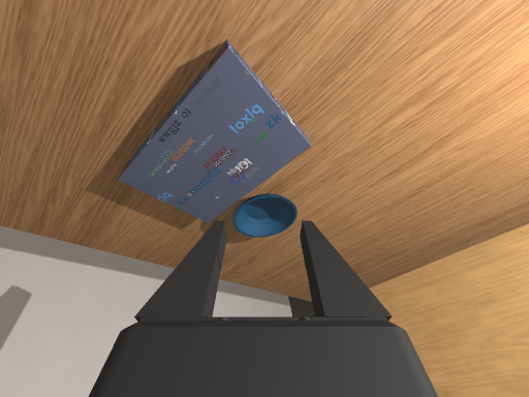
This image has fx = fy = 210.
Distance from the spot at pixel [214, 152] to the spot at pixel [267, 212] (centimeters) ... 16.2 centimetres
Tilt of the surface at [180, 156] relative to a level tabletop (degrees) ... 0°
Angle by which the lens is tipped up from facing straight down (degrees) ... 47°
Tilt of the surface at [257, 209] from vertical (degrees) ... 90°
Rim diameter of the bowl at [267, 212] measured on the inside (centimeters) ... 10.1 centimetres
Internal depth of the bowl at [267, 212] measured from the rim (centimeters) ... 2.3 centimetres
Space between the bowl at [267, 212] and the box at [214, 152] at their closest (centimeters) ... 0.8 centimetres
